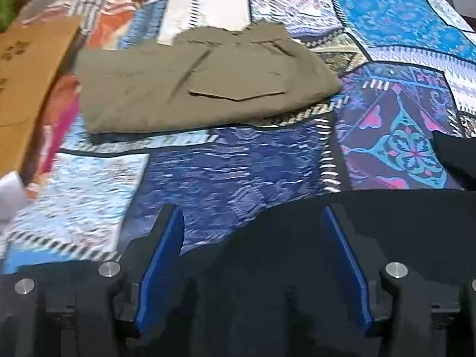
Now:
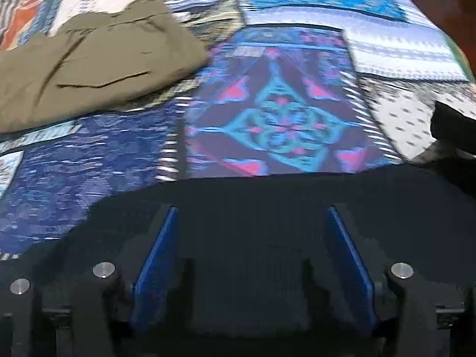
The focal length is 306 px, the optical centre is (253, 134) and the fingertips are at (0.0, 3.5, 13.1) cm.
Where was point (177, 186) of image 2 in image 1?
[349, 196]
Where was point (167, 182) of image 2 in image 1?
[335, 193]
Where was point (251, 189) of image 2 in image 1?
[410, 200]
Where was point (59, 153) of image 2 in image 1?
[198, 160]
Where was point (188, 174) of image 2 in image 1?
[352, 186]
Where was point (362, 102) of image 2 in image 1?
[463, 137]
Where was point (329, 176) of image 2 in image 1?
[449, 192]
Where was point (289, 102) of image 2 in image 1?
[413, 132]
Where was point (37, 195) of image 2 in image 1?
[181, 199]
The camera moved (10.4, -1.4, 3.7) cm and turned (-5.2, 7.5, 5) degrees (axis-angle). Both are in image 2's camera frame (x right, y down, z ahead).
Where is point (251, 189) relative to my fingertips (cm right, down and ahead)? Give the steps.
Match in image 1: (410, 200)
Lens distortion: too large to triangulate
Depth: about 19.7 cm
Right of the camera = (x - centre x) * depth / focal length = (251 - 253) * 19.7 / 306 = -0.1 cm
Down from the camera = (y - centre y) * depth / focal length = (189 - 134) * 19.7 / 306 = 3.5 cm
Offset = (right, down, depth) - fingertips = (-0.1, 3.5, 19.7) - (0.0, 3.5, 13.1) = (-0.1, 0.0, 6.6) cm
Would closing now pinch that exact spot? no
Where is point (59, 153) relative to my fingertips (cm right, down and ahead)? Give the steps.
Match in image 1: (198, 160)
Lens distortion: too large to triangulate
Depth: about 27.0 cm
Right of the camera: about -20.2 cm
Down from the camera: about 2.0 cm
Offset = (right, down, depth) - fingertips = (-20.2, 2.0, 27.0) - (0.0, 3.5, 13.1) = (-20.2, -1.5, 13.9) cm
Would closing now pinch that exact spot? no
